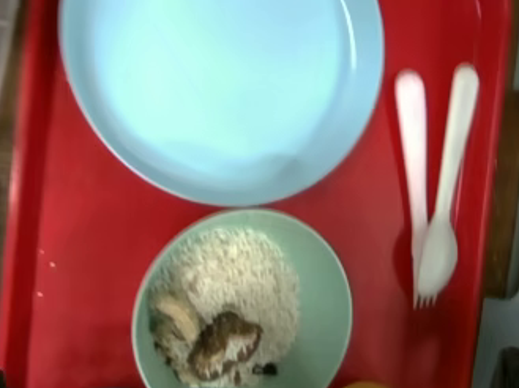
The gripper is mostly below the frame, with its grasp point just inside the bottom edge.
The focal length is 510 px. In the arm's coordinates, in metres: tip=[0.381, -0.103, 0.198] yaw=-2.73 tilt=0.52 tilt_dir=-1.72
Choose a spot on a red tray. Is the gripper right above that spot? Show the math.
Red tray: at (93, 221)
Spot straight below the gripper: (140, 242)
Gap right in the image: about -0.025 m
Gap up in the image: about 0.012 m
Image right, in the arm's axes = (cos(yaw), sin(yaw)) = (cos(-2.73), sin(-2.73)) = (-0.916, -0.400)
Image up, in the arm's axes = (-sin(yaw), cos(yaw)) = (0.400, -0.916)
Move = gap right * image right + gap up * image up = -0.025 * (-0.916, -0.400) + 0.012 * (0.400, -0.916) = (0.028, -0.001) m
New position = tip + move = (0.381, -0.103) + (0.028, -0.001) = (0.409, -0.104) m
Distance to move = sqrt(0.028^2 + (-0.001)^2) = 0.028 m
Lined up (within 0.02 m)? 0.028 >= 0.02, so no
